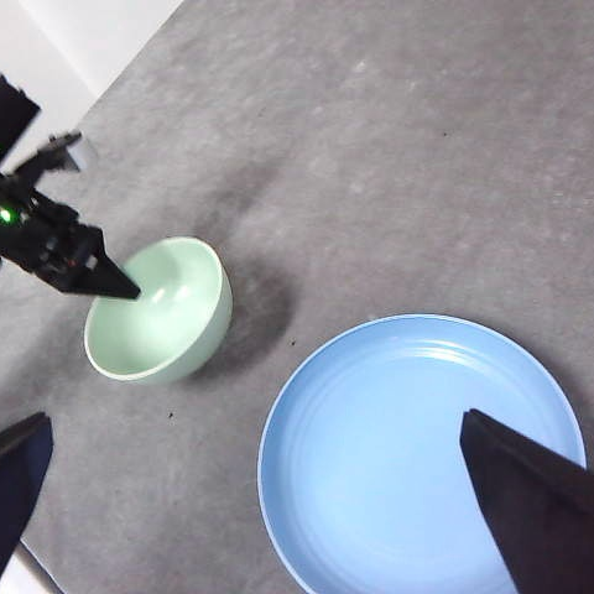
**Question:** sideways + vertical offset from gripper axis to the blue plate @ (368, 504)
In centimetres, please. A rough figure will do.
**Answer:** 7 to the right, then 19 down

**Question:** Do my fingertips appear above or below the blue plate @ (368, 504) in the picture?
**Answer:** above

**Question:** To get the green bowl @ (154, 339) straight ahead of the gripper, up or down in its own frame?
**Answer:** down

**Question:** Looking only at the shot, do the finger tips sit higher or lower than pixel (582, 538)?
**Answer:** higher

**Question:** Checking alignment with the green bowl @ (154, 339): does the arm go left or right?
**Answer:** left

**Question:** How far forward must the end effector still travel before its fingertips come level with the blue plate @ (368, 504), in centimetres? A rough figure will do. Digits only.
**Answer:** 19

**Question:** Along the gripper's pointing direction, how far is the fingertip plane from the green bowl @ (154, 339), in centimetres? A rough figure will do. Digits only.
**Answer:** 36

